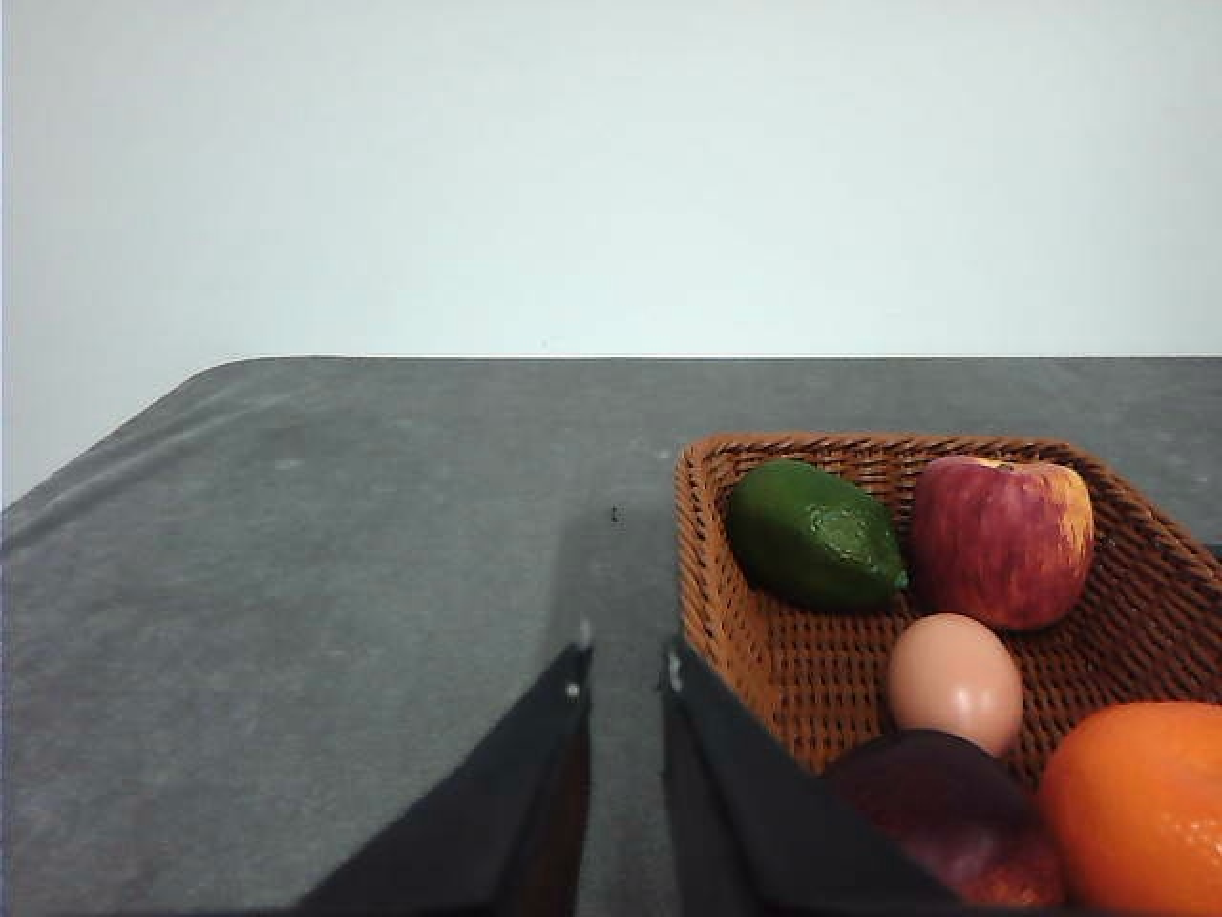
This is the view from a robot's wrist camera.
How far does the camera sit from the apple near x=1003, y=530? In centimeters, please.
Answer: The camera is 33.6 centimeters from the apple near x=1003, y=530.
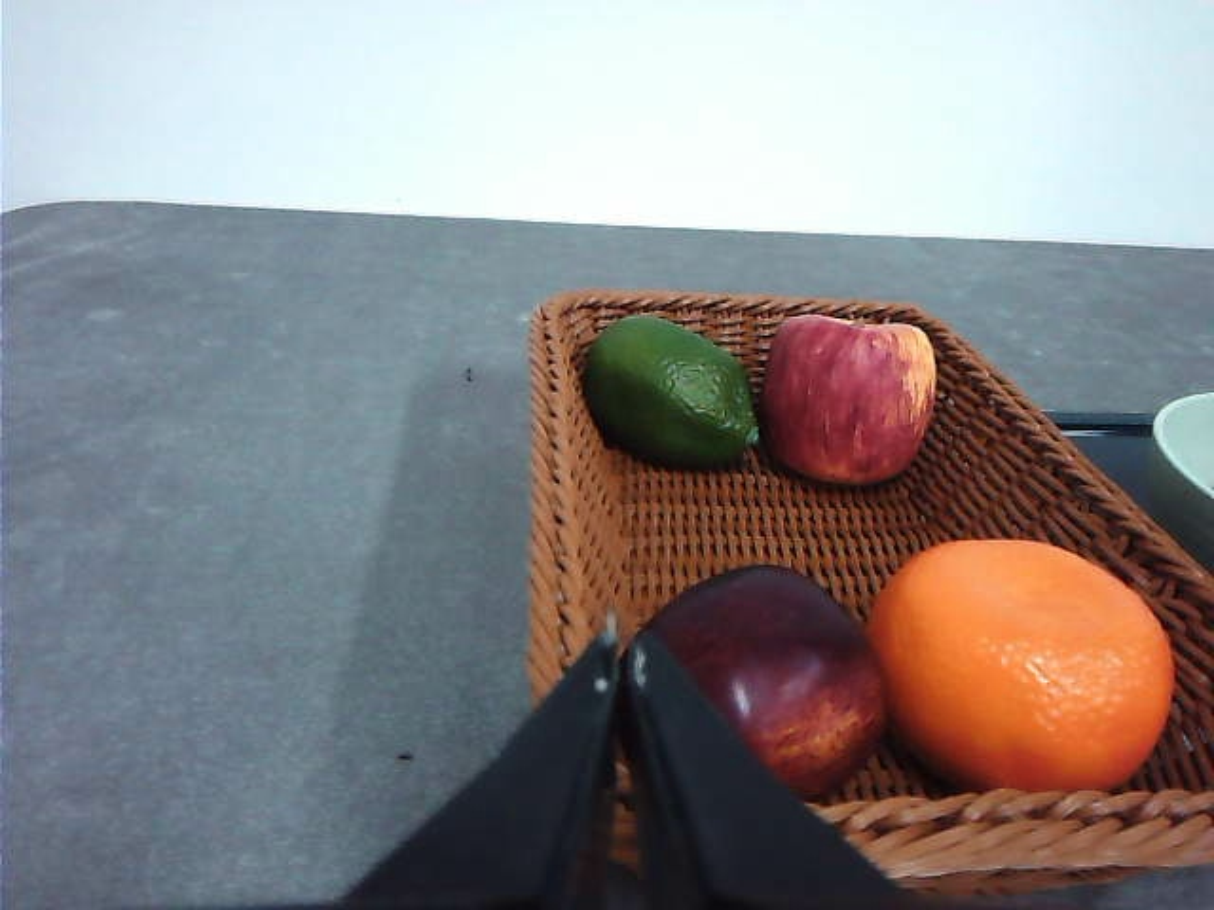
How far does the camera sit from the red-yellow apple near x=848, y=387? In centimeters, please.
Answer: The camera is 33.7 centimeters from the red-yellow apple near x=848, y=387.
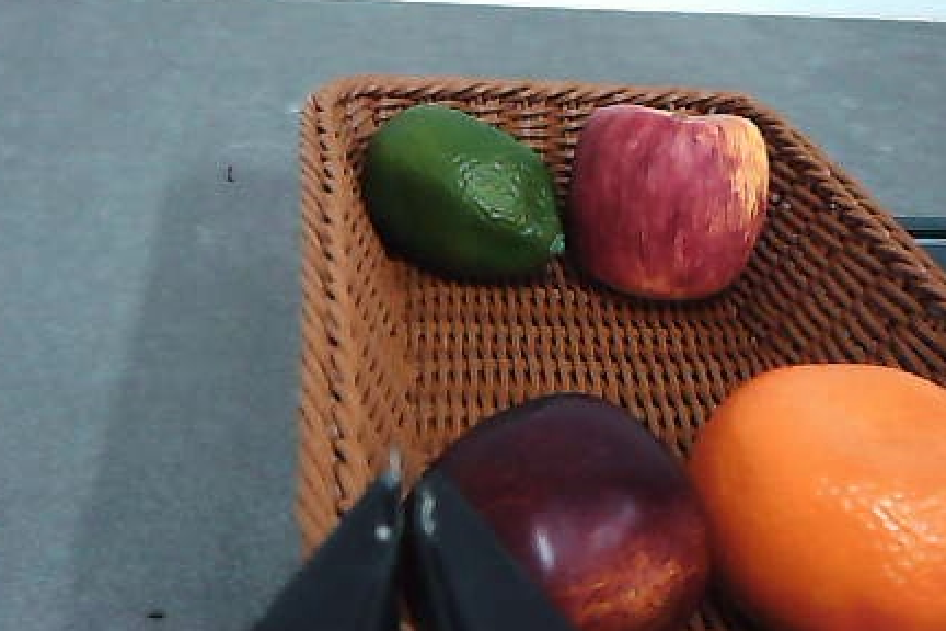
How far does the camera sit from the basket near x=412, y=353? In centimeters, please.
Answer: The camera is 34.0 centimeters from the basket near x=412, y=353.
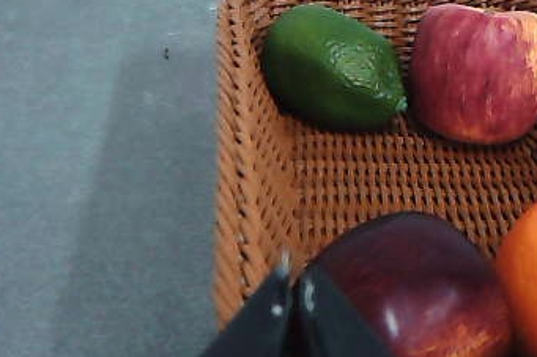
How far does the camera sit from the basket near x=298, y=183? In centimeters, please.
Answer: The camera is 34.0 centimeters from the basket near x=298, y=183.
